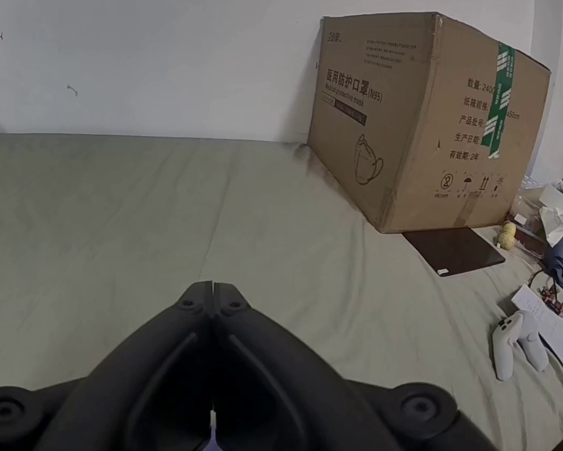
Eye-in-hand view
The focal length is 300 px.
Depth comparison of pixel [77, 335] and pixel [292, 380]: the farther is pixel [77, 335].
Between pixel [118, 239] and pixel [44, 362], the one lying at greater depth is pixel [118, 239].
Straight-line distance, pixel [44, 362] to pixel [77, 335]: 0.062 meters.
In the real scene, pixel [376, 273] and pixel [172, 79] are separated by 0.888 meters, point to point.
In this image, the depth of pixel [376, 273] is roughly 0.578 meters.
